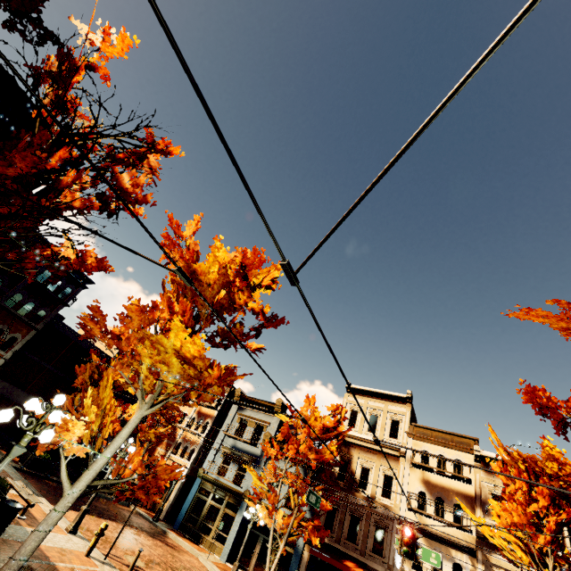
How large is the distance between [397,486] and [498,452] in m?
7.97

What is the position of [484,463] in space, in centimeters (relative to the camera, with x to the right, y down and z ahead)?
(1251, 1116, 1791)

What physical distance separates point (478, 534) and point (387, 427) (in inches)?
289

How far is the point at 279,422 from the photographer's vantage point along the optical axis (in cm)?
2523

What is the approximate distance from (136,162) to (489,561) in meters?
24.4

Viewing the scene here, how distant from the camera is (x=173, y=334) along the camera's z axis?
22.4ft

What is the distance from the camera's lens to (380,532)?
58.5 ft

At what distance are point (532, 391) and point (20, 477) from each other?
2308cm

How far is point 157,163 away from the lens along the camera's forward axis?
28.3ft

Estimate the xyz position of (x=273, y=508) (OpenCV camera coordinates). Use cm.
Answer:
(-71, 1319, 1684)

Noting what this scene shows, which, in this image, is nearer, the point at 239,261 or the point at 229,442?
the point at 239,261

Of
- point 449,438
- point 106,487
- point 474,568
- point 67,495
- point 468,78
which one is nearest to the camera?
point 468,78

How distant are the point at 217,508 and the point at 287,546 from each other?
6475mm

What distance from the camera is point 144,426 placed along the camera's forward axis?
78.6ft

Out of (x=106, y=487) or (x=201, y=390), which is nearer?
(x=201, y=390)

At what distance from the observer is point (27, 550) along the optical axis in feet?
20.1

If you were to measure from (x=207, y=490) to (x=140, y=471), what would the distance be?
19616 millimetres

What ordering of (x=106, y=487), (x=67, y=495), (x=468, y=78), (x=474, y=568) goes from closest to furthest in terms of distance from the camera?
(x=468, y=78), (x=67, y=495), (x=474, y=568), (x=106, y=487)

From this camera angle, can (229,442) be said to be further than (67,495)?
Yes

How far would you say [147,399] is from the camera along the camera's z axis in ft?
26.1

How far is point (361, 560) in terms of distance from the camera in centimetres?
1694

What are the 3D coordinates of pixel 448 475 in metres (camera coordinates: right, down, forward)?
(10.27, 12.01, 18.00)

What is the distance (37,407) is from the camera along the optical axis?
19.7ft
